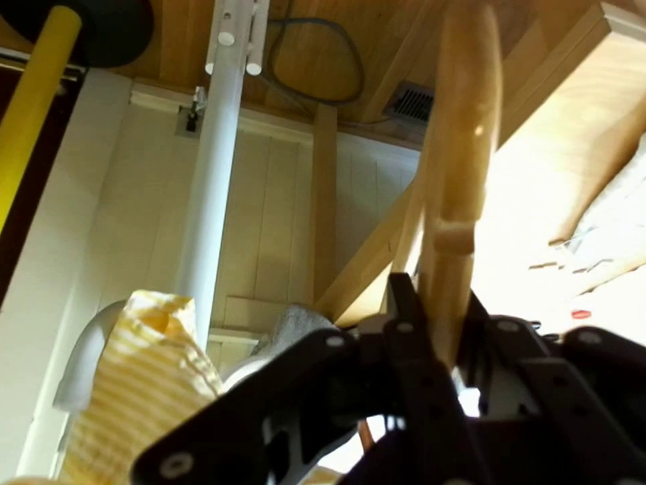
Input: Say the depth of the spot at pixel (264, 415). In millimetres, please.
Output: 95 mm
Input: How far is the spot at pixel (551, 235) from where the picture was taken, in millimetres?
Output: 604 mm
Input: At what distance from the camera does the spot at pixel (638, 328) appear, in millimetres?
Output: 815 mm
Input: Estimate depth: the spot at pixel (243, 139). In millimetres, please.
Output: 1371 mm
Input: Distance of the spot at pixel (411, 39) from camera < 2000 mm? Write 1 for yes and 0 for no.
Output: 1
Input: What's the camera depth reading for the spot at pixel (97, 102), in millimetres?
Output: 1255 mm
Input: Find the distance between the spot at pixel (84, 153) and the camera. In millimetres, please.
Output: 1178 mm
